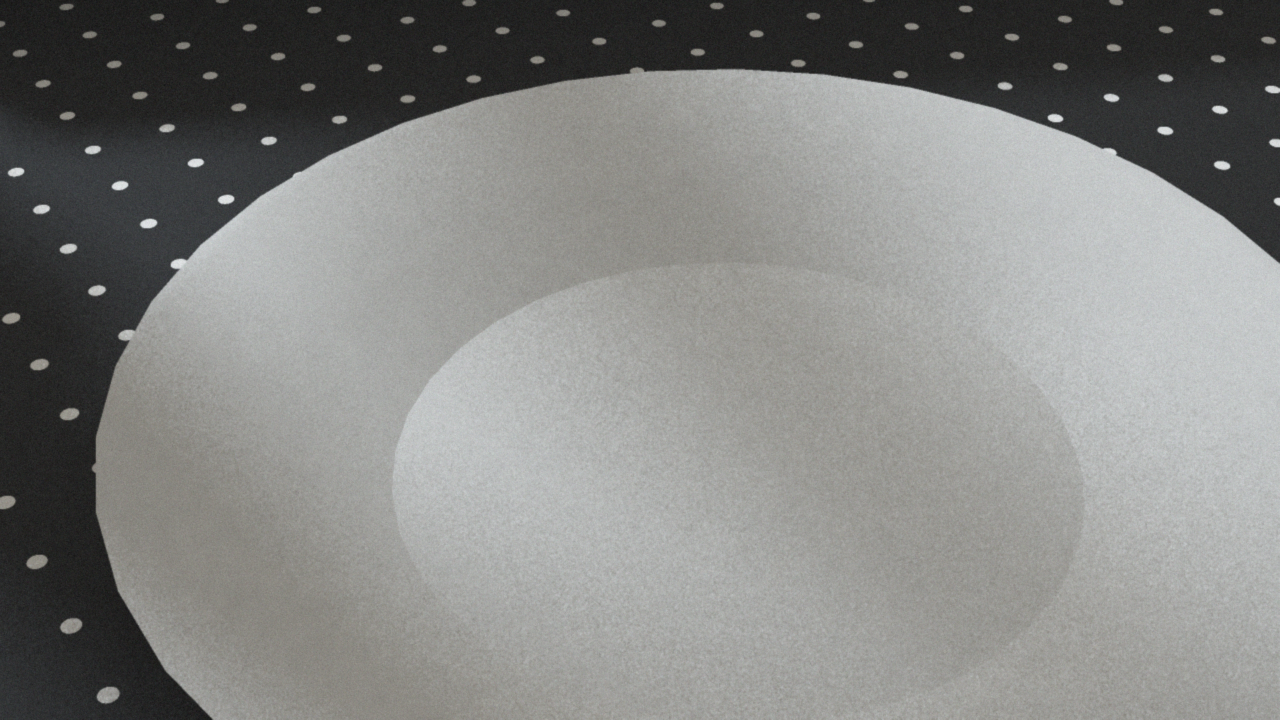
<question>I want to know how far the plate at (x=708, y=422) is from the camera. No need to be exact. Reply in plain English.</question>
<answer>From where the picture was taken, the plate at (x=708, y=422) is about 26 centimetres away.</answer>
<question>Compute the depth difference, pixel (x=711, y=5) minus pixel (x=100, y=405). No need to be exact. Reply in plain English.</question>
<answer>Subtracting the depth of pixel (x=100, y=405) from that of pixel (x=711, y=5) gives 10 centimetres.</answer>
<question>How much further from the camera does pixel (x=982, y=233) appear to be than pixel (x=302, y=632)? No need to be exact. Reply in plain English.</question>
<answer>Taking pixel (x=302, y=632) as the reference, pixel (x=982, y=233) is farther away by 7 centimetres.</answer>
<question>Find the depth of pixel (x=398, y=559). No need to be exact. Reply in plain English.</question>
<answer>Seen from the camera, pixel (x=398, y=559) lies at a depth of 23 centimetres.</answer>
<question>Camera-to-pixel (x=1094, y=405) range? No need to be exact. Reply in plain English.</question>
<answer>Pixel (x=1094, y=405) lies at roughly 26 centimetres from the camera.</answer>
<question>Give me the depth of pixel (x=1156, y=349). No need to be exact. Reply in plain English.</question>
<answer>Measured from the camera, pixel (x=1156, y=349) is 26 centimetres away.</answer>
